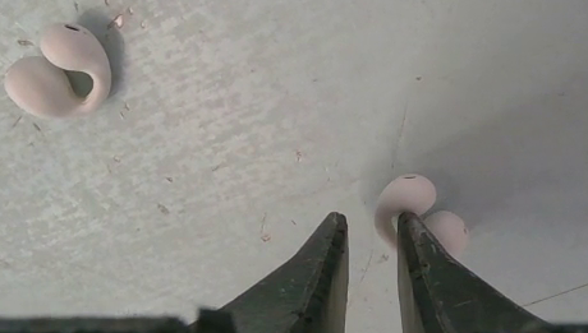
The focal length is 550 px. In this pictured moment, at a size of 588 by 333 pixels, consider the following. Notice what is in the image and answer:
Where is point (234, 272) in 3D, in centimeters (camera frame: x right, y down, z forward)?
(-1.8, 3.4, 18.3)

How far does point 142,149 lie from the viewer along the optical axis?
170 millimetres

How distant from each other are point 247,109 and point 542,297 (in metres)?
0.105

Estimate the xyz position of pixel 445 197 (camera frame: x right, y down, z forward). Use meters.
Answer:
(0.043, 0.009, 0.152)

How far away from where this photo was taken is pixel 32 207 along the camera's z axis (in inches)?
7.52

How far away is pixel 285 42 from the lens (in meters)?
0.143

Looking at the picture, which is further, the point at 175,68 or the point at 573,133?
the point at 175,68

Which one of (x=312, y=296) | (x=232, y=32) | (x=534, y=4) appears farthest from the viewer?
(x=232, y=32)

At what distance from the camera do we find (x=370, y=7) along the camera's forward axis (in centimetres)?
13.3

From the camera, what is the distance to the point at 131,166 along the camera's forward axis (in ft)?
0.570

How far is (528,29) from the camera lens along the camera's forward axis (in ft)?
0.413

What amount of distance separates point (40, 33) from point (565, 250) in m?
0.160

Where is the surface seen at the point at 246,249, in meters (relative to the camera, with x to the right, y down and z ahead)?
(-0.014, 0.026, 0.178)

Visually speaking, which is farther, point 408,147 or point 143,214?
point 143,214

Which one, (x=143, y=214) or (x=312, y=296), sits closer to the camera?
(x=312, y=296)

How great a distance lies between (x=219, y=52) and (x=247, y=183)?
0.129ft

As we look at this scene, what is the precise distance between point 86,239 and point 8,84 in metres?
0.060

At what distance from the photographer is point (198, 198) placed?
0.568 ft

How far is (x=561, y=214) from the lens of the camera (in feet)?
0.478

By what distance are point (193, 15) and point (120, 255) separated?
0.088 metres

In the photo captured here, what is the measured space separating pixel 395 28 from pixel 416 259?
60 millimetres

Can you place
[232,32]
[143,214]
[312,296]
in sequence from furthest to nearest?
[143,214]
[232,32]
[312,296]

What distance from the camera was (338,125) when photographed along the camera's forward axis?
0.150m
